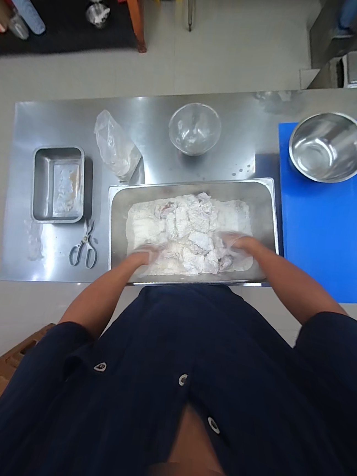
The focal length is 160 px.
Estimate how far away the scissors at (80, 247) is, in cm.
66.9
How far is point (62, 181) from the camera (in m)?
0.638
